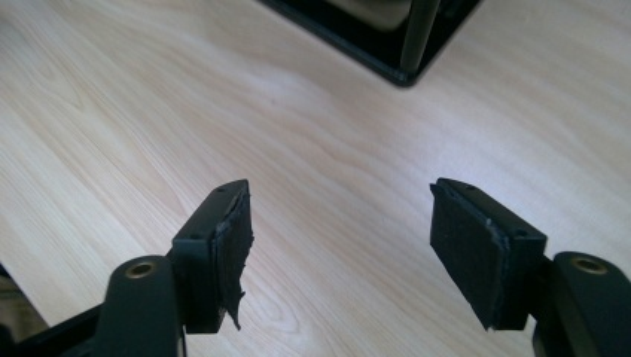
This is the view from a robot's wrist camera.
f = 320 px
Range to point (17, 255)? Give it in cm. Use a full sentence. The z-distance from the camera to point (17, 255) is 25.0 centimetres.
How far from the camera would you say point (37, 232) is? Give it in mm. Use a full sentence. Looking through the camera, point (37, 232) is about 254 millimetres away.
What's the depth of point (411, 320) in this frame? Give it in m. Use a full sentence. Looking through the camera, point (411, 320) is about 0.211 metres away.
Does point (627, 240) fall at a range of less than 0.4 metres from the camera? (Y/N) Y
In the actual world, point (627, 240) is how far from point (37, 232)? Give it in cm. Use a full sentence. Point (627, 240) and point (37, 232) sit about 42.6 centimetres from each other.
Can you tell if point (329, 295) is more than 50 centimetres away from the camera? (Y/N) N
